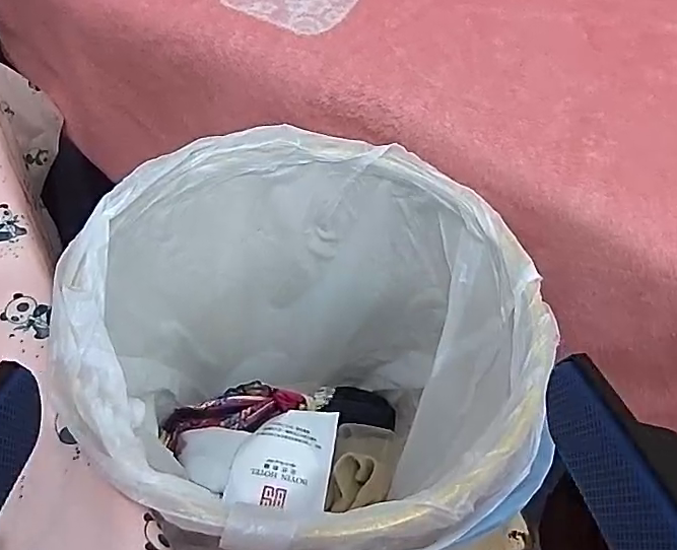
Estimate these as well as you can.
Prompt: The bin at [291, 323] — depth?
[1] 48.7 cm [2] 93.4 cm
Response: [1] 48.7 cm

Prompt: Pixel [39, 81] — depth?
[1] 30.2 cm [2] 66.0 cm
Response: [2] 66.0 cm

Prompt: Pixel [639, 213] — depth?
[1] 33.8 cm [2] 146.0 cm [3] 303.3 cm [4] 70.3 cm
Response: [1] 33.8 cm

Prompt: Pixel [153, 75] — depth?
[1] 27.7 cm [2] 50.0 cm
Response: [2] 50.0 cm

Prompt: Pixel [350, 145] — depth?
[1] 23.6 cm [2] 39.2 cm
Response: [2] 39.2 cm

Prompt: Pixel [619, 131] — depth?
[1] 19.4 cm [2] 38.5 cm
Response: [2] 38.5 cm

Prompt: Report the depth value at pixel [153, 390].
[1] 39.4 cm [2] 26.8 cm [3] 57.9 cm [4] 85.2 cm
Response: [1] 39.4 cm

Prompt: How far does pixel [348, 486] lie from the point of view of this shot?
[1] 94.0 cm [2] 40.8 cm [3] 61.9 cm [4] 142.9 cm
Response: [2] 40.8 cm

